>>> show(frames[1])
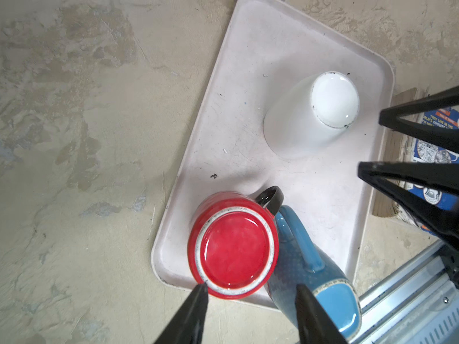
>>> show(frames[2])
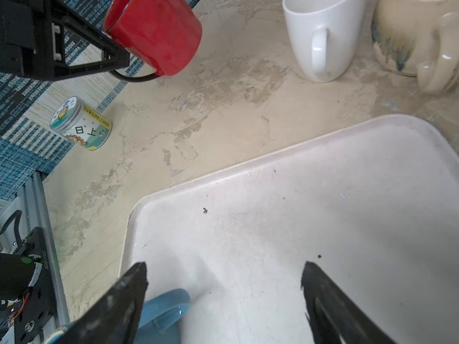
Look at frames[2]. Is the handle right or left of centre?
right
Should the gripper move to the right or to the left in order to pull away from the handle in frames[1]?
left
